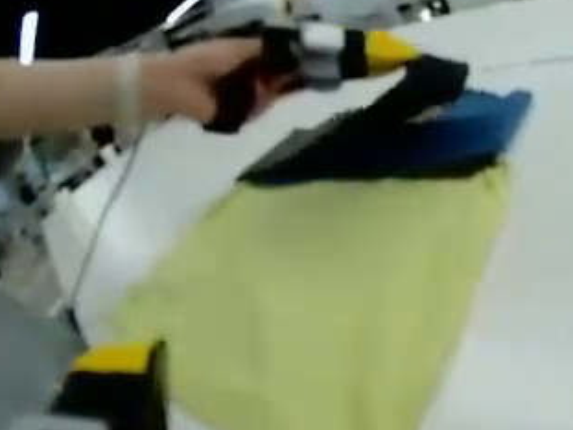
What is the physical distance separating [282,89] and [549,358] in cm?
28.7

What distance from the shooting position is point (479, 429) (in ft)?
0.436

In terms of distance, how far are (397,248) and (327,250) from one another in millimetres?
61

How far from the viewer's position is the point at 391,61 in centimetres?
29.9

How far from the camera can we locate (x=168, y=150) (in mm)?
1110

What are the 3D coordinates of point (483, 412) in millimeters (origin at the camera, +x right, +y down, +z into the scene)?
(80, 90, 138)

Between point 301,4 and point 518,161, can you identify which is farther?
point 301,4

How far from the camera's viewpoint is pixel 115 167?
1459 millimetres

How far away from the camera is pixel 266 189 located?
461 millimetres

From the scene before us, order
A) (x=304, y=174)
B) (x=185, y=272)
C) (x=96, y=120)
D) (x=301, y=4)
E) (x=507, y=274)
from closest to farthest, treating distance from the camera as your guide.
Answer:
(x=507, y=274) < (x=96, y=120) < (x=185, y=272) < (x=304, y=174) < (x=301, y=4)

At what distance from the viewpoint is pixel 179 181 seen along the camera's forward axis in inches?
28.34

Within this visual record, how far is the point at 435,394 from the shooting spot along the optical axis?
15.9cm

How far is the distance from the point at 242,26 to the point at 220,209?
235 mm

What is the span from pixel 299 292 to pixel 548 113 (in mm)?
285

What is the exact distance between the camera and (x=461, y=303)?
0.631ft

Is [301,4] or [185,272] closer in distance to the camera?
[185,272]

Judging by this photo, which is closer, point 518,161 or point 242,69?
point 518,161

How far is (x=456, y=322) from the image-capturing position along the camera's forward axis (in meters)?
0.185

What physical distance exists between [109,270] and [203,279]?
0.239m

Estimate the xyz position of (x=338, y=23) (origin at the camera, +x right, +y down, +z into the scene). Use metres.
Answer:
(0.354, -1.491, 2.739)

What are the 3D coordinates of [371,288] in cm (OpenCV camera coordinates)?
(5.2, 4.8, 23.9)

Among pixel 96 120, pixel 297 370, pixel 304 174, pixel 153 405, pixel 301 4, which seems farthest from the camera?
pixel 301 4

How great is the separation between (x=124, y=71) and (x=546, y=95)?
16.40 inches
